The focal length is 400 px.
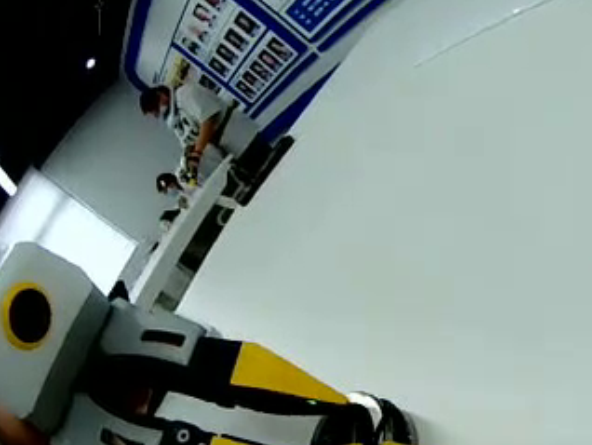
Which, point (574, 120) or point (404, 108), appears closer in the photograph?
point (574, 120)

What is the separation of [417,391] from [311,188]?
307 mm

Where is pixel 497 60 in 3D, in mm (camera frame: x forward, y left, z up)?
(262, -150, 132)

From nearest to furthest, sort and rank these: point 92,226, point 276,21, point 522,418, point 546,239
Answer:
point 522,418 < point 546,239 < point 276,21 < point 92,226

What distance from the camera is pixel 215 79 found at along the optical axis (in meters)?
3.581

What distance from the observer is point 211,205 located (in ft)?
6.945

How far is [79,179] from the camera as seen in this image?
403.8cm

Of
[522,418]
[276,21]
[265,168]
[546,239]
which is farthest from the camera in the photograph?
[276,21]

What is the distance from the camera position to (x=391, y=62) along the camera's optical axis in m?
0.531

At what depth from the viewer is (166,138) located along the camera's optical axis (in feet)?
14.425

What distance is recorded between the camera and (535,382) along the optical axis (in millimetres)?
99

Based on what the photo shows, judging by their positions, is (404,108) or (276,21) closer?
(404,108)

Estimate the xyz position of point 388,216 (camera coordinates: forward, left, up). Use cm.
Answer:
(24.7, -5.8, 0.4)

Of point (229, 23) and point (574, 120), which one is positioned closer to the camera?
point (574, 120)

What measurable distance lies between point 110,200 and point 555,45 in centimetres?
451.2

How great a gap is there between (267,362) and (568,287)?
11.5 centimetres

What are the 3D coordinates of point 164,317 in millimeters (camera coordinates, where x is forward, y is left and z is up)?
(174, 62, -42)

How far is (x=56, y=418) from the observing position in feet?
0.430

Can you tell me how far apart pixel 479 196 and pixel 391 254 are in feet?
0.196

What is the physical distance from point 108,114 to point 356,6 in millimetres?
3294

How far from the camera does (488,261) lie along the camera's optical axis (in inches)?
5.90

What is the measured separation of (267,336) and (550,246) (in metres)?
0.213

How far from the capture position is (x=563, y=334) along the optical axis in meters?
0.101
